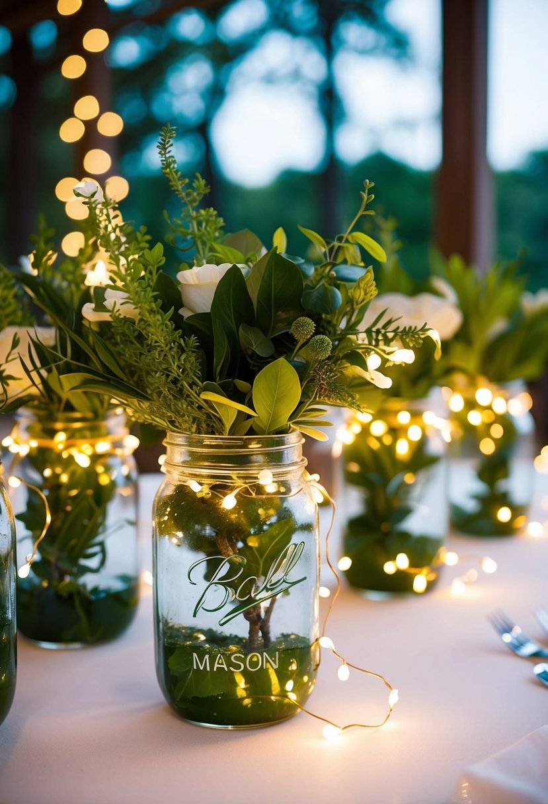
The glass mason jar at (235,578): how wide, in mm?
93
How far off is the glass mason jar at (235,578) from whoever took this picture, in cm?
66.2
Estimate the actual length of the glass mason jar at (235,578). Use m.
0.168
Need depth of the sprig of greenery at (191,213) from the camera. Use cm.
70.5
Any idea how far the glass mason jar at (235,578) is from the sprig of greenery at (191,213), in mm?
220
